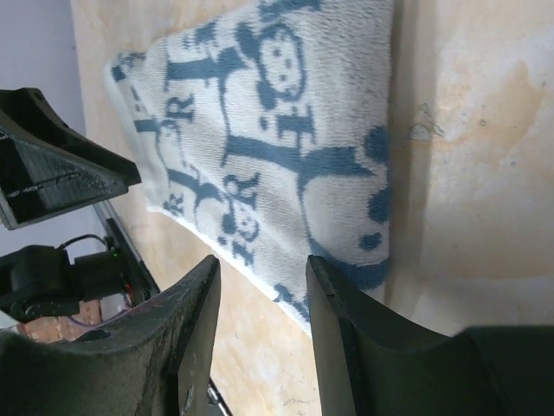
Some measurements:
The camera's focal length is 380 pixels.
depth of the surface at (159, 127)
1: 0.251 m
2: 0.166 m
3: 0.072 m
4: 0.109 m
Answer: 1
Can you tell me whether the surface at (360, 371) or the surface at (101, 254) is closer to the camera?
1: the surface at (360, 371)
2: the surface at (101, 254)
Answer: 1
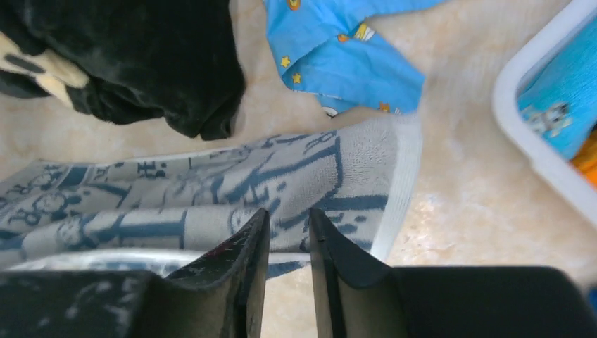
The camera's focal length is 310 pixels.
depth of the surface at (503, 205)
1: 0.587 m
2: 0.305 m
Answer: 2
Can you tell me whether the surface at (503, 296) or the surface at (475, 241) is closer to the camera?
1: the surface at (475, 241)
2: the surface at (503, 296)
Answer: 2
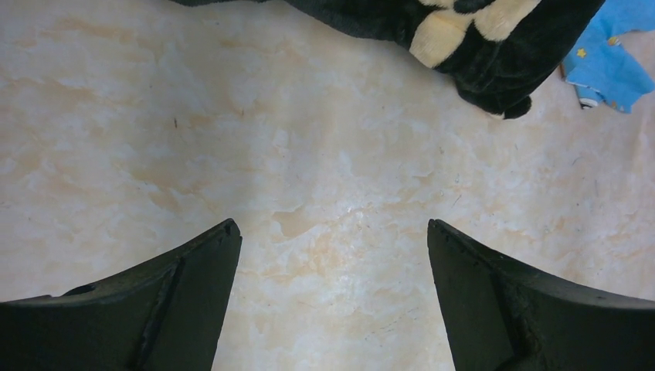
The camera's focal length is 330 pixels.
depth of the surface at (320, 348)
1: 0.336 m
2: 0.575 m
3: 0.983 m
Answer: 1
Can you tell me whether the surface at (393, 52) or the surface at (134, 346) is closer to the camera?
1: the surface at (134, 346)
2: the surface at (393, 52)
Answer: 1
